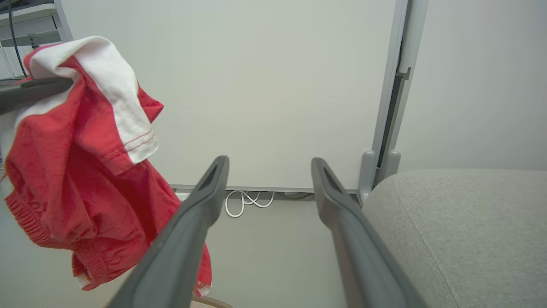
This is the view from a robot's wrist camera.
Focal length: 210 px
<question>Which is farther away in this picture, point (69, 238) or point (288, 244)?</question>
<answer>point (288, 244)</answer>
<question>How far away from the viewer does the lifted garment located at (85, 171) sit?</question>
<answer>16.9 cm</answer>
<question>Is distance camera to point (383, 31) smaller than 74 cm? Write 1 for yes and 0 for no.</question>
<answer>1</answer>
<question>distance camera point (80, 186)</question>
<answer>16.7 cm</answer>
